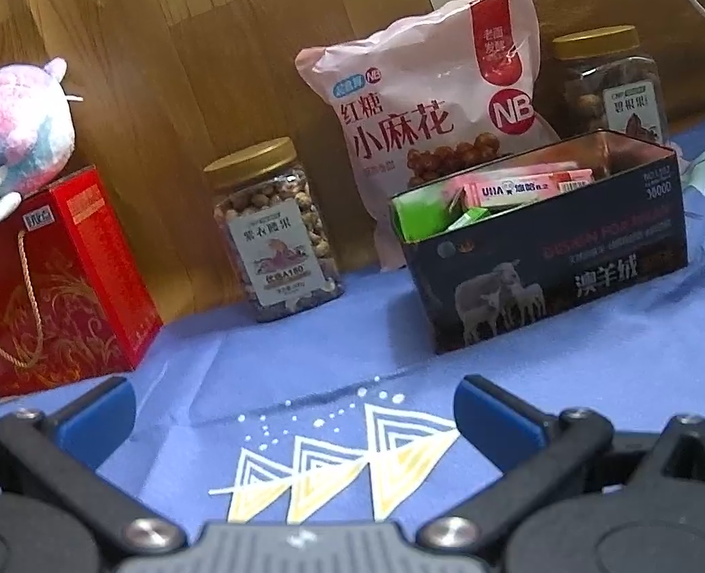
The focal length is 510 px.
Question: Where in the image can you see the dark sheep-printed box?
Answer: [549, 258]

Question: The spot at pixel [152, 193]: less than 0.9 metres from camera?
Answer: yep

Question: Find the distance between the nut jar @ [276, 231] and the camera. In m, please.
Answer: 0.452 metres

